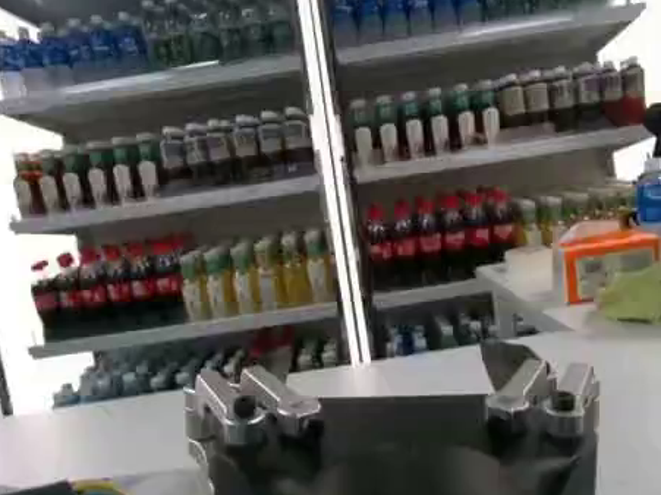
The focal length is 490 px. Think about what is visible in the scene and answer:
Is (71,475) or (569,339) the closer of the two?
(71,475)

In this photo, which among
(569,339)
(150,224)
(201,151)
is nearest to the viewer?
(569,339)

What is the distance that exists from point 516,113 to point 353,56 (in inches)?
19.18

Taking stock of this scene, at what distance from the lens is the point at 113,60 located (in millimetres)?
1479

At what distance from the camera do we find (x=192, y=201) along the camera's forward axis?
141.6 cm

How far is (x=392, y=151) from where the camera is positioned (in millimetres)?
1381

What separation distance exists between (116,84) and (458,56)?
38.64 inches

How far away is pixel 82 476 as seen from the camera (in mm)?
452

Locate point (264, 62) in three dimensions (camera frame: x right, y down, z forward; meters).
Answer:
(-0.183, -0.523, 1.397)

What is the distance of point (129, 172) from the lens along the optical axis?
144.5cm

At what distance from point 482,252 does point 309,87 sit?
2.134ft

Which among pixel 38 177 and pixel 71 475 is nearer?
pixel 71 475

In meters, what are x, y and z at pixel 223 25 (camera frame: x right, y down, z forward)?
(-0.303, -0.636, 1.427)

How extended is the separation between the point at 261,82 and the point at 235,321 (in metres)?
0.704

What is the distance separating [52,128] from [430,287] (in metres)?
1.349

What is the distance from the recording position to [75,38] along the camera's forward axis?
4.849 feet

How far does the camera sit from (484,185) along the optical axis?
1.621m

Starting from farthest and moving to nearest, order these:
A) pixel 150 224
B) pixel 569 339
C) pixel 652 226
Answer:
pixel 150 224, pixel 652 226, pixel 569 339

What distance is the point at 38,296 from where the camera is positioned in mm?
1461

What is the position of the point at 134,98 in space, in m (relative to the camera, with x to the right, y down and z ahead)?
(-0.563, -0.429, 1.459)

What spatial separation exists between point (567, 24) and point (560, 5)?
0.095 m

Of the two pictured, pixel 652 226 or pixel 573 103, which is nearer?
pixel 652 226

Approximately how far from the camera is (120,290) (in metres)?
1.433
